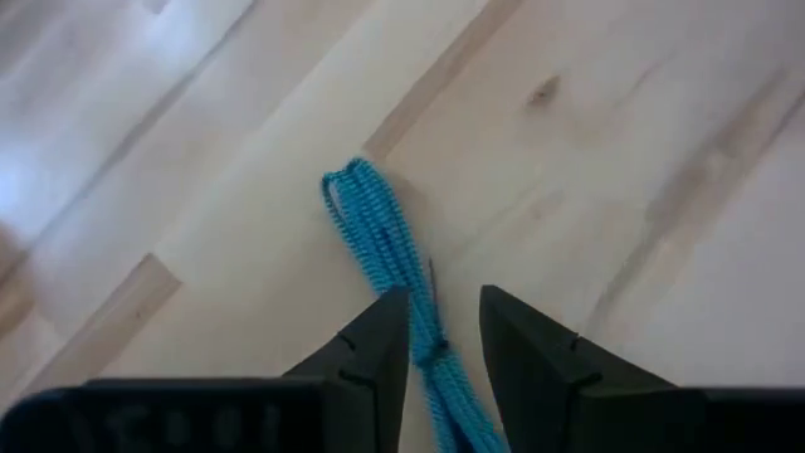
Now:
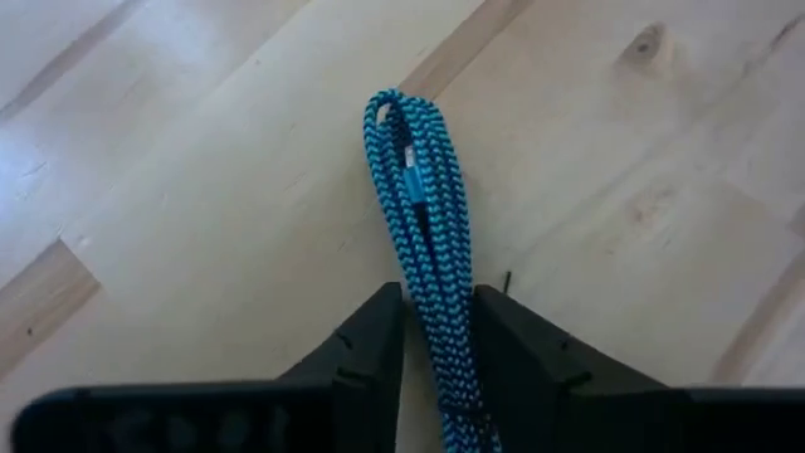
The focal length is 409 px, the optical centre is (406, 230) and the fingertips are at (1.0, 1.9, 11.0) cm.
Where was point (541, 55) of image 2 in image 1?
[471, 105]
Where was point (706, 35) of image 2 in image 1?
[587, 83]
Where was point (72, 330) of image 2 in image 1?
[165, 313]
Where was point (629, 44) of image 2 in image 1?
[532, 92]
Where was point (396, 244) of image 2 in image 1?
[362, 260]
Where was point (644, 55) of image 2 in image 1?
[543, 101]
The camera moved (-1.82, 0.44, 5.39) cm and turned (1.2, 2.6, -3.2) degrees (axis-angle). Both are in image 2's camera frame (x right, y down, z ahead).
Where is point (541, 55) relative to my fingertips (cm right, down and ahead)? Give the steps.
In image 1: (471, 105)
Lens distortion: small
With the camera's turn undone = (471, 105) rotated by (-1.2, -2.6, 3.2) degrees = (458, 118)
Disparity in x = 458 - 541 = -83 px
Pixels from centre = 458 - 406 = 52 px
Depth = (focal length * move right - pixels from centre * move ahead) / disparity = (409 * (-1.82) - 52 * 5.39) / (-83) = (-744.38 - 280.28) / (-83) = -1024.66 / (-83) = 12.3 cm
Right of the camera = (x - centre x) * depth / focal length = (541 - 406) * 12.3 / 409 = 4.1 cm
Down from the camera = (y - centre y) * depth / focal length = (55 - 230) * 12.3 / 409 = -5.3 cm
Offset = (right, down, depth) - fingertips = (4.1, -5.3, 12.3) - (1.0, 1.9, 11.0) = (3.1, -7.2, 1.3) cm
Between the fingers? no
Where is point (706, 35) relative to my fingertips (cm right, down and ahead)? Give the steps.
In image 1: (587, 83)
Lens distortion: small
With the camera's turn undone = (587, 83) rotated by (-1.2, -2.6, 3.2) degrees = (571, 105)
Disparity in x = 571 - 706 = -135 px
Pixels from centre = 571 - 406 = 165 px
Depth = (focal length * move right - pixels from centre * move ahead) / disparity = (409 * (-1.82) - 165 * 5.39) / (-135) = (-744.38 - 889.35) / (-135) = -1633.73 / (-135) = 12.1 cm
Right of the camera = (x - centre x) * depth / focal length = (706 - 406) * 12.1 / 409 = 8.9 cm
Down from the camera = (y - centre y) * depth / focal length = (35 - 230) * 12.1 / 409 = -5.8 cm
Offset = (right, down, depth) - fingertips = (8.9, -5.8, 12.1) - (1.0, 1.9, 11.0) = (7.9, -7.7, 1.1) cm
Between the fingers? no
